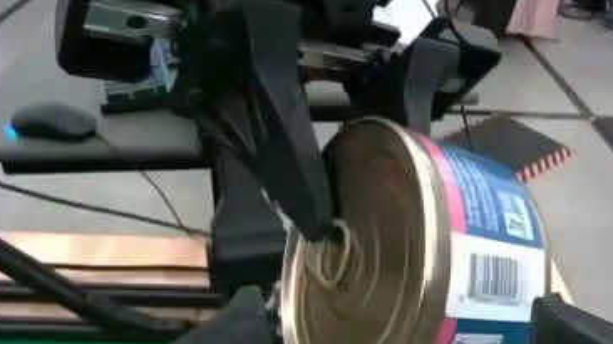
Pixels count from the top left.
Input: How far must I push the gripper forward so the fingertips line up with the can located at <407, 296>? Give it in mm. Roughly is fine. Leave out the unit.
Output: 26
